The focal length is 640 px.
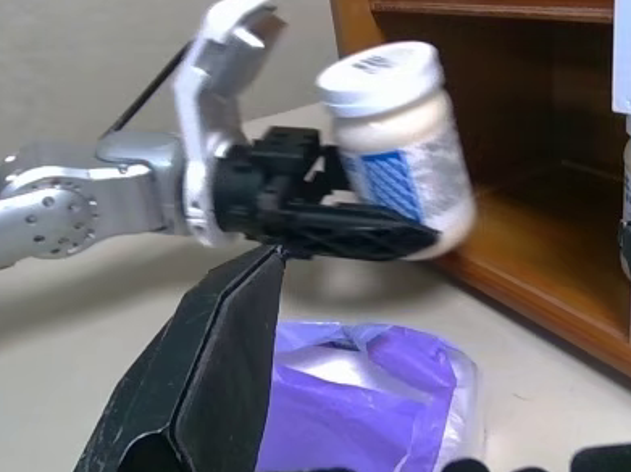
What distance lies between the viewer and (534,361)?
288mm

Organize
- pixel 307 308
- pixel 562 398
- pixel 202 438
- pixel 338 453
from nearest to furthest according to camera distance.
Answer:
pixel 202 438 < pixel 338 453 < pixel 562 398 < pixel 307 308

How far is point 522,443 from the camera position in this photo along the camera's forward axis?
24.5 centimetres

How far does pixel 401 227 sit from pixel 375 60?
0.256 ft

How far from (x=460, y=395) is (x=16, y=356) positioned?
231mm

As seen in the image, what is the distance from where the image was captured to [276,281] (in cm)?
10.7

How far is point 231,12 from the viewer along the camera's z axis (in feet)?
0.954

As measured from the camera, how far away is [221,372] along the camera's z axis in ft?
0.265

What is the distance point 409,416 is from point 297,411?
0.035 metres

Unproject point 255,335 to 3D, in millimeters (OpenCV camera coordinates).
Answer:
(-8, 15, 94)

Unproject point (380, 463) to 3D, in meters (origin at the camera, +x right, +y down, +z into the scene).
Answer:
(0.018, 0.062, 0.176)

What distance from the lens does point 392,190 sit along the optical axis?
0.287m

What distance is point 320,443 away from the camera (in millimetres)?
187

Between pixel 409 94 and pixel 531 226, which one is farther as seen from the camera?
pixel 531 226

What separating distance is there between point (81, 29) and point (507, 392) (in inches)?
33.06

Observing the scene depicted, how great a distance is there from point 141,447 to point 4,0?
0.953m

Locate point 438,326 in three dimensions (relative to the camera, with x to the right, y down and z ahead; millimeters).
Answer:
(63, 46, 323)

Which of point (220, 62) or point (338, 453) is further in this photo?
point (220, 62)

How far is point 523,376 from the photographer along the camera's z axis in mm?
281

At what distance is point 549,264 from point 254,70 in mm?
183

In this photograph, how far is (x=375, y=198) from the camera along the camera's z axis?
11.58 inches

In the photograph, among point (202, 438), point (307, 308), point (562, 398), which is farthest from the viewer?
point (307, 308)
